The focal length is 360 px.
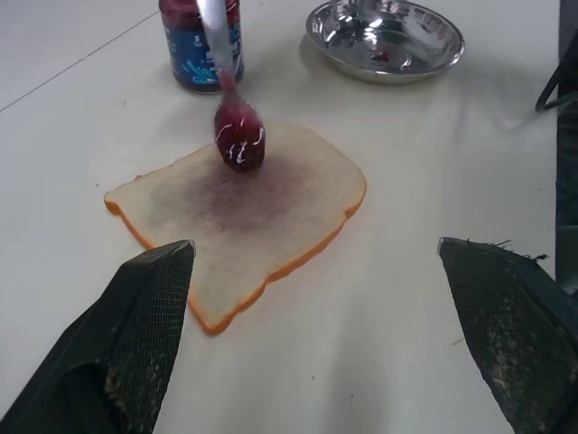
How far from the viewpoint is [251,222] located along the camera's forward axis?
19.7 cm

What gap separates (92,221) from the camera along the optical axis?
0.672 ft

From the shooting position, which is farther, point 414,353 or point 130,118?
point 130,118

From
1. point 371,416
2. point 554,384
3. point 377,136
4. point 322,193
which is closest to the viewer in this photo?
point 554,384

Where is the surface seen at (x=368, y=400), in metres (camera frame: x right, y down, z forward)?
(0.034, 0.077, 0.152)

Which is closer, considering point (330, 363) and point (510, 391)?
point (510, 391)

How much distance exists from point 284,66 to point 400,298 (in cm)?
22.6

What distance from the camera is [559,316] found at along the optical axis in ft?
0.198

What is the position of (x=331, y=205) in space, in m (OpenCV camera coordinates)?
(0.026, -0.009, 0.210)

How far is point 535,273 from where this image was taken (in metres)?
0.071

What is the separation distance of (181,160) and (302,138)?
0.079 meters

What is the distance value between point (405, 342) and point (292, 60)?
257mm

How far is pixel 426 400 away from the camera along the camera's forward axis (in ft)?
0.498

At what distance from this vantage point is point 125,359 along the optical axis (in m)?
0.061

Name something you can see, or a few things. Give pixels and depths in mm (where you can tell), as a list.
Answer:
- jam jar (201, 42)
- metal dish (387, 36): 338 mm

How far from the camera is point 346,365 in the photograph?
160 millimetres

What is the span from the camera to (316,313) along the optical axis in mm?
175

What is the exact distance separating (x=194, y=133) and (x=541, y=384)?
0.241 metres
